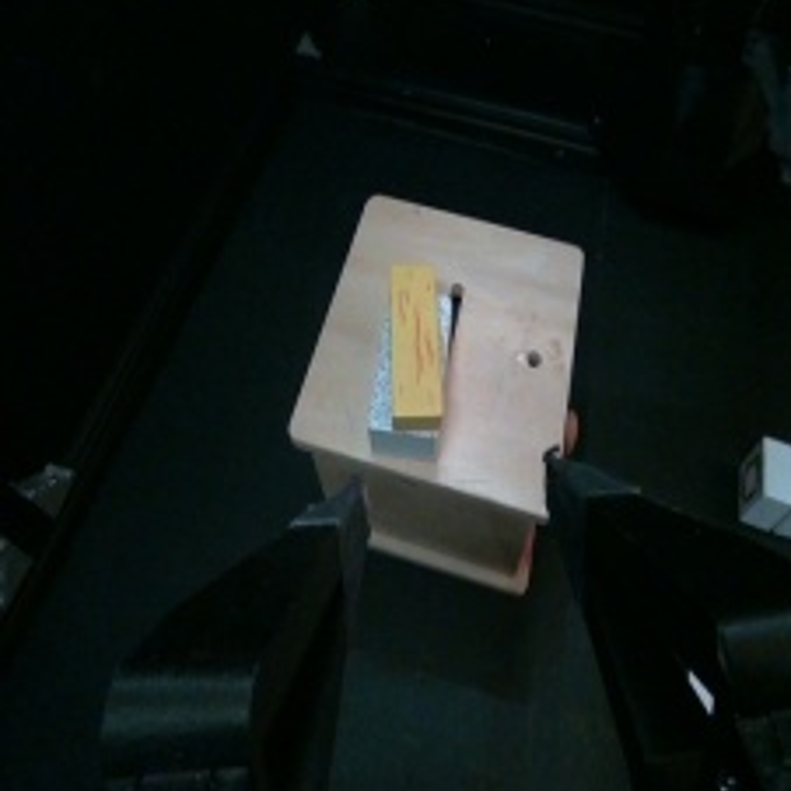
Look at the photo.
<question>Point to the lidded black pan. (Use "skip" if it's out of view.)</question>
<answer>skip</answer>
<question>Locate a wooden box and estimate the distance from the camera (inches). (Use "skip" if it's out of view.)</question>
<answer>(491,393), 12.4 in</answer>
